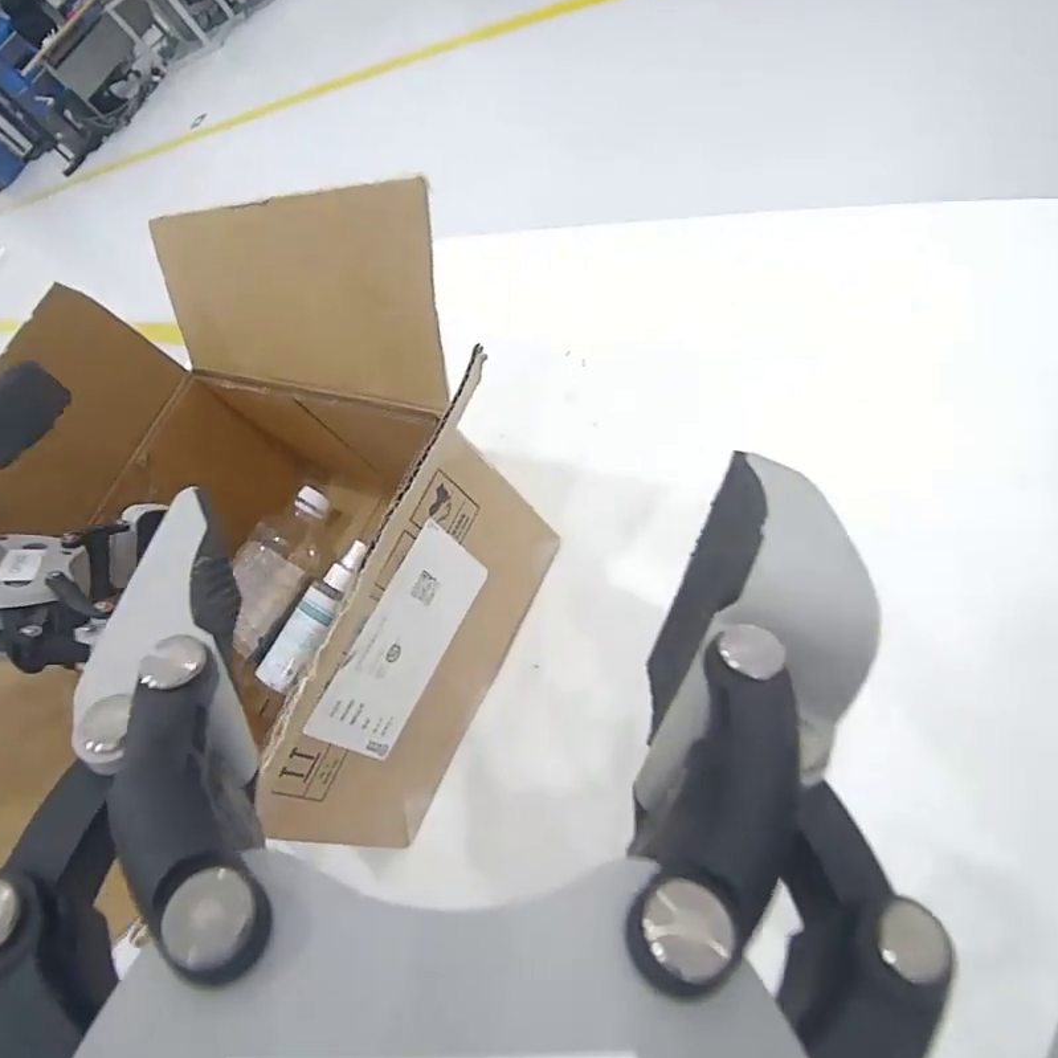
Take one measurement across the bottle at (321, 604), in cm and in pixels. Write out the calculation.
True size: about 13.6 cm
Opposite edges: (269, 687), (361, 541)
Size in pixels = sqrt((361 - 269)^2 + (687 - 541)^2) = 173 px
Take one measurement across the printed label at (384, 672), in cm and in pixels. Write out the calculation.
True size: about 12.7 cm
Opposite edges: (343, 747), (458, 543)
Size in pixels = sqrt((458 - 343)^2 + (747 - 543)^2) = 234 px
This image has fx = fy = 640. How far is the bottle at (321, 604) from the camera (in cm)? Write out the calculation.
Depth = focal length * true size / size in pixels = 640 * 13.6 / 173 = 50.3 cm
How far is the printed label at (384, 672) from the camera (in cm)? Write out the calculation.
Depth = focal length * true size / size in pixels = 640 * 12.7 / 234 = 34.7 cm
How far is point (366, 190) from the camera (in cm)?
31.8
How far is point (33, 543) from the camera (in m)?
0.35
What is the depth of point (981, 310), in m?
0.38
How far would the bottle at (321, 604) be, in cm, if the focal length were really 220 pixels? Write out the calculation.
Depth = focal length * true size / size in pixels = 220 * 13.6 / 173 = 17.3 cm
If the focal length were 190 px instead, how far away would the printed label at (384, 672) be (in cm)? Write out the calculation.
Depth = focal length * true size / size in pixels = 190 * 12.7 / 234 = 10.3 cm
